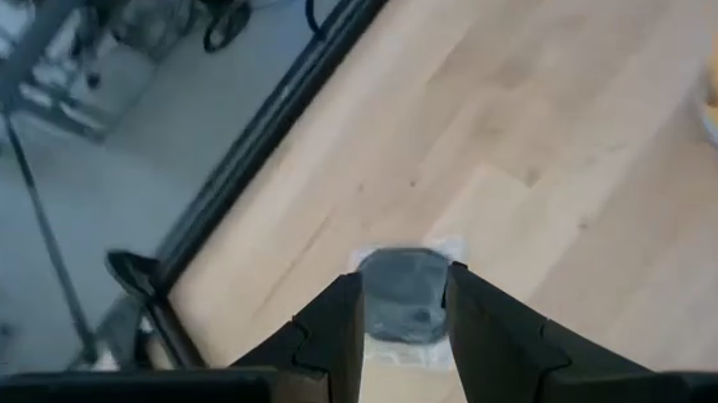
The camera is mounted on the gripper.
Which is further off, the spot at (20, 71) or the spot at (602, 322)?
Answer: the spot at (20, 71)
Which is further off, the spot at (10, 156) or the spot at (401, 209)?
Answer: the spot at (10, 156)
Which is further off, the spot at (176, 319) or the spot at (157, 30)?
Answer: the spot at (157, 30)
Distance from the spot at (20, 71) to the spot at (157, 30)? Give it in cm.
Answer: 76.8 cm
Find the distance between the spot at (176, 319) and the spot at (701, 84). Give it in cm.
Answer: 51.2 cm
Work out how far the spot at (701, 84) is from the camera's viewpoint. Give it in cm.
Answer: 27.6 cm
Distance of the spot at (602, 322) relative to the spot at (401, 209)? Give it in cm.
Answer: 17.2 cm
